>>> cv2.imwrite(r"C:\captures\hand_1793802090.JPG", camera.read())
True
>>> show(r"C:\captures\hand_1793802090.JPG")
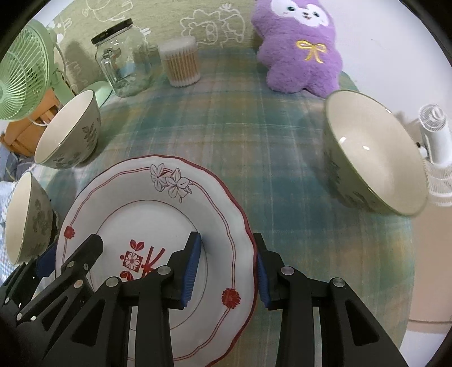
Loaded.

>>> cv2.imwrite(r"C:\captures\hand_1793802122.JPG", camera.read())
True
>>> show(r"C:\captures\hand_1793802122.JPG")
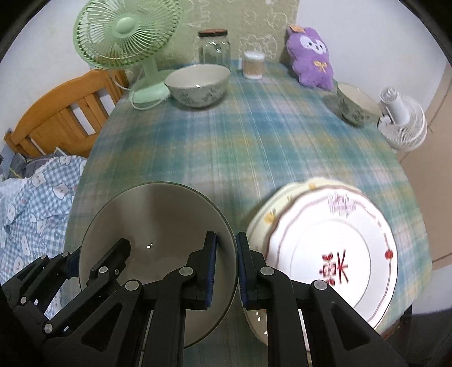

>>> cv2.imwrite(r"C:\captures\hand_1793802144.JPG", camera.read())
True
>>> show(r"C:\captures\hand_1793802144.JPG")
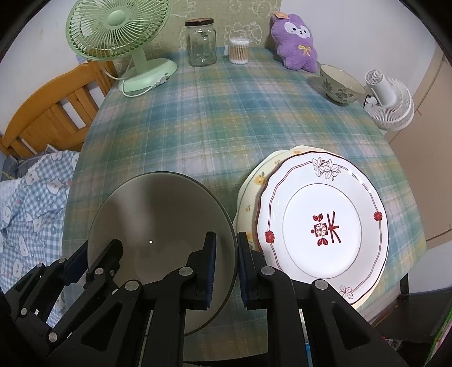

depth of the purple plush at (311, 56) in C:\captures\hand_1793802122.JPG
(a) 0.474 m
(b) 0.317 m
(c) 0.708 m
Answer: b
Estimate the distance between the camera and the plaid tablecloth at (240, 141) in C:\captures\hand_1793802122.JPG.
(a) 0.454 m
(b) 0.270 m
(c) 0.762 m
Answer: b
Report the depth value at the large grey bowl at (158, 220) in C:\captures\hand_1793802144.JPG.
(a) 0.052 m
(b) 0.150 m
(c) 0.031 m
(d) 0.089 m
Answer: b
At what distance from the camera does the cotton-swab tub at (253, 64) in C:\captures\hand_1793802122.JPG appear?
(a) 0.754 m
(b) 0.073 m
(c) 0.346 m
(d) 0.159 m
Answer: c
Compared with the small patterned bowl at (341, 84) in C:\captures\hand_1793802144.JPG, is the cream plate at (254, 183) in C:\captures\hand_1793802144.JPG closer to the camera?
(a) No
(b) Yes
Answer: b
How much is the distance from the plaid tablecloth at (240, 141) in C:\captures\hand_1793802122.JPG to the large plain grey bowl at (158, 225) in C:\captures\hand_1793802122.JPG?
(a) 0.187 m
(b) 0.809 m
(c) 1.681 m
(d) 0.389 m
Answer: a
